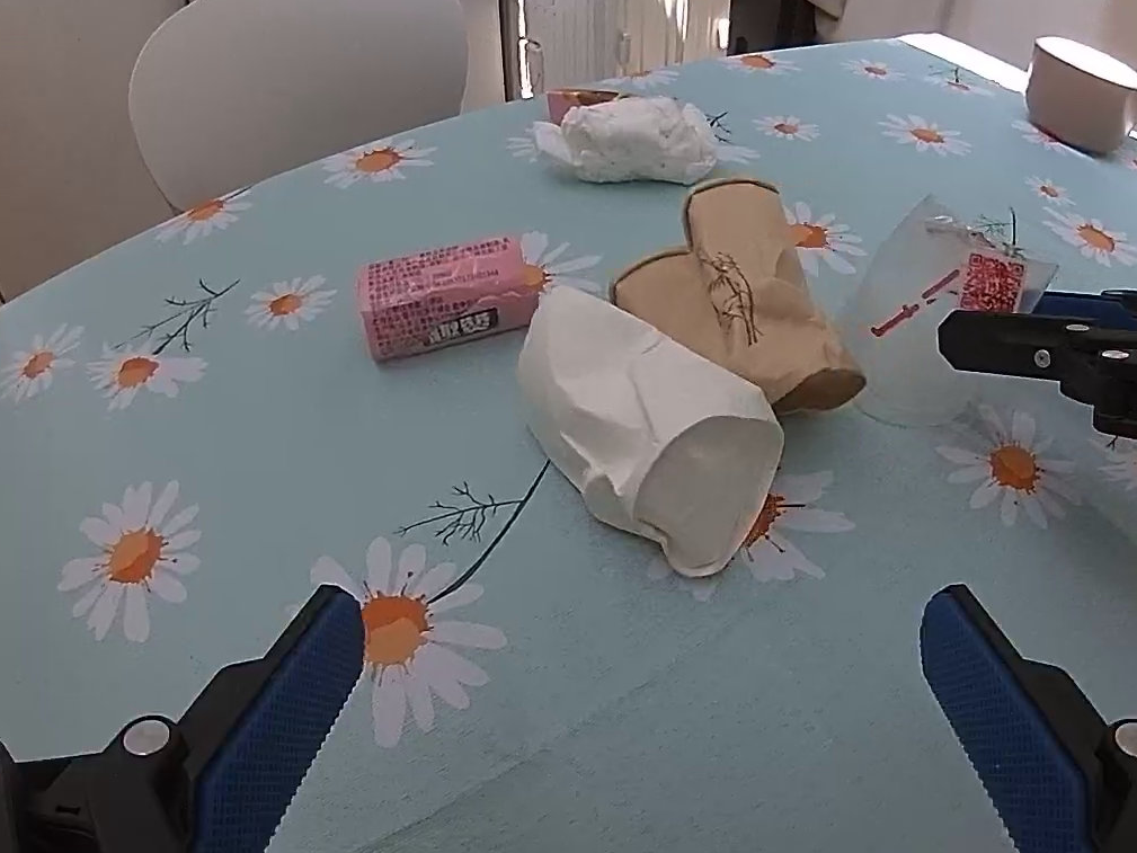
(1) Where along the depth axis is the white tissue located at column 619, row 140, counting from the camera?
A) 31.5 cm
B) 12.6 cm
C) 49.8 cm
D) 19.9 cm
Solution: A
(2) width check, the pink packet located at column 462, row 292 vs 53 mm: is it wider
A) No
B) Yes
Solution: A
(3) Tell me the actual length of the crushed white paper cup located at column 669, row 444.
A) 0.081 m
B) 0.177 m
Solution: A
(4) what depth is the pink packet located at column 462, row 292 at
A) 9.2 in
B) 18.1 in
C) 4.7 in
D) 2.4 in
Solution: A
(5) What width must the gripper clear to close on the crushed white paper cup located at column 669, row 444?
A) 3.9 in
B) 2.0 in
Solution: B
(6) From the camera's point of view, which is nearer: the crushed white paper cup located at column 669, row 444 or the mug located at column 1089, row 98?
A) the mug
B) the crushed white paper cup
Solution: B
